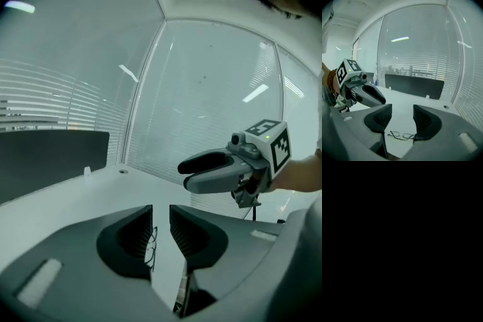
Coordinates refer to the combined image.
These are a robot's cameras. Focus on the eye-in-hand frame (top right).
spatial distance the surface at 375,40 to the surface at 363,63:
0.663 m.
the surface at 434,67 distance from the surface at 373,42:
1.192 m.
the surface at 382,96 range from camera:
0.156 m.
